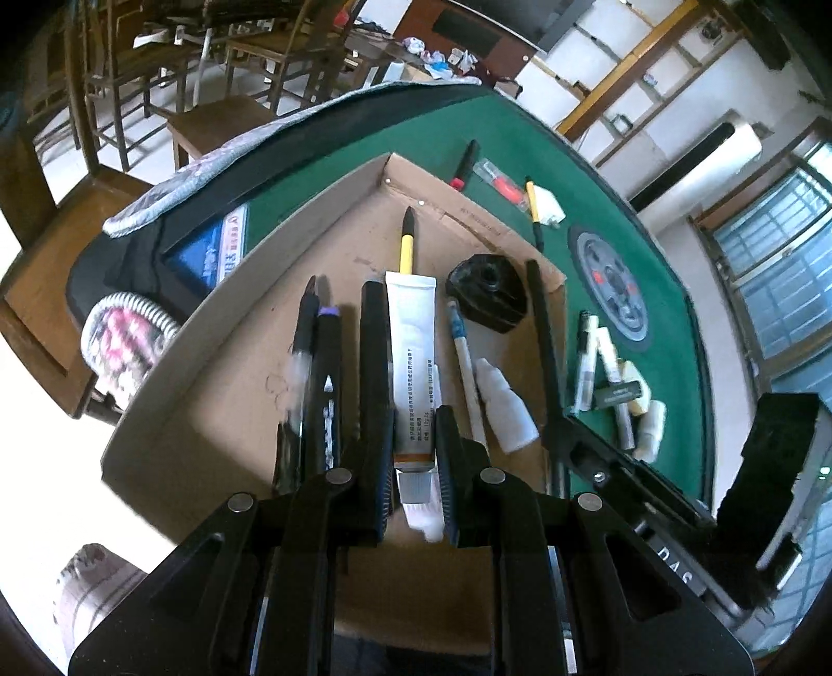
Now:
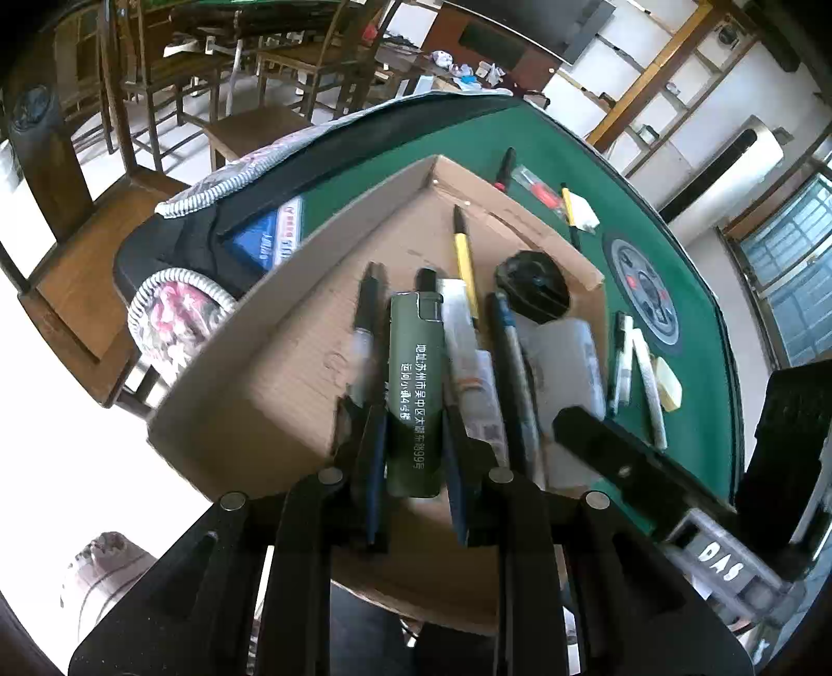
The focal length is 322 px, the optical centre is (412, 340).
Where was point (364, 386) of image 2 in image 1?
[303, 411]
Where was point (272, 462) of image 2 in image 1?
[221, 488]
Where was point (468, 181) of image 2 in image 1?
[422, 180]
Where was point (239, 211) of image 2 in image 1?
[183, 225]
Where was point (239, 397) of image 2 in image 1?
[186, 425]
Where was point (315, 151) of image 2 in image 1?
[263, 154]
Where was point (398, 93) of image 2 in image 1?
[366, 81]
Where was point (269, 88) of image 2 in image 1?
[236, 77]
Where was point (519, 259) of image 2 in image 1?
[473, 263]
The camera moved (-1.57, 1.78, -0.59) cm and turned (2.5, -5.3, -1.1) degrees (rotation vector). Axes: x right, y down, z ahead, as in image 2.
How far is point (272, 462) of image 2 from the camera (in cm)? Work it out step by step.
Match in image 1: (221, 488)
Lens distortion: too large to triangulate
Estimated depth ≈ 13.3 cm
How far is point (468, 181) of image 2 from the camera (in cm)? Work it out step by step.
Match in image 1: (422, 180)
Lens distortion: too large to triangulate
Estimated depth ≈ 26.3 cm
